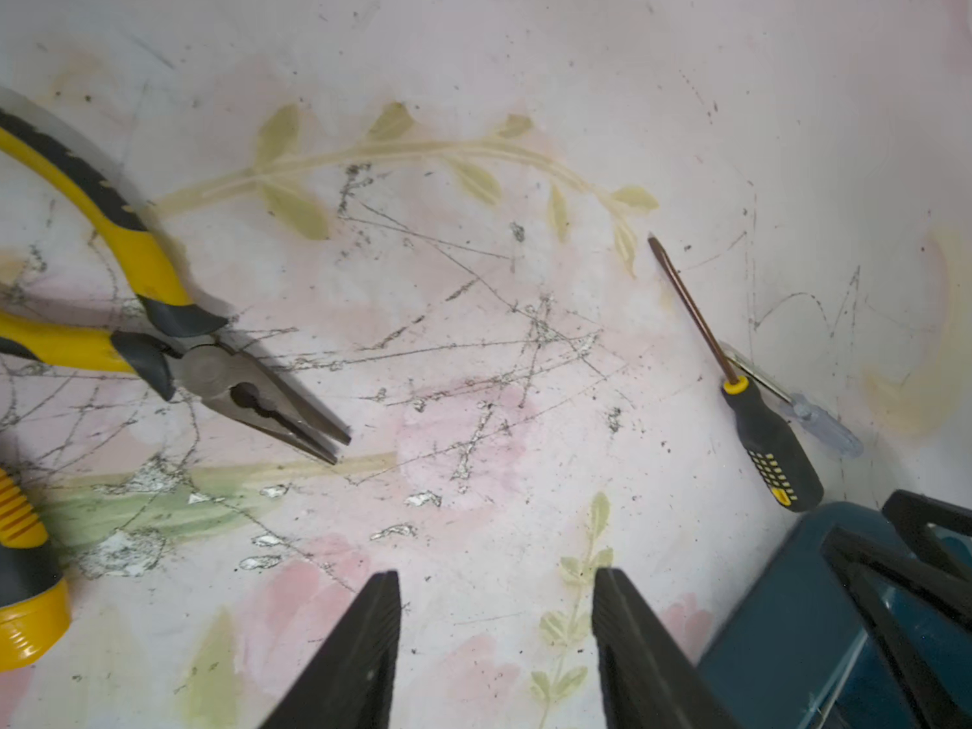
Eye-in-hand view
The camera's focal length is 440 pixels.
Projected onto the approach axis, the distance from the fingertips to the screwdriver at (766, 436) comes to 148mm.
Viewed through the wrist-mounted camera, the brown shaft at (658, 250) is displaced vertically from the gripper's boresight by 26mm up.
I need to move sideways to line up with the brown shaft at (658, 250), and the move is 88mm right.
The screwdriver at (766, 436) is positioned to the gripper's right.
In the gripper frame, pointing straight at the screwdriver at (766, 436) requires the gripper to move down.
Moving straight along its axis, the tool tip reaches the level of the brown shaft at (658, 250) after 176mm.
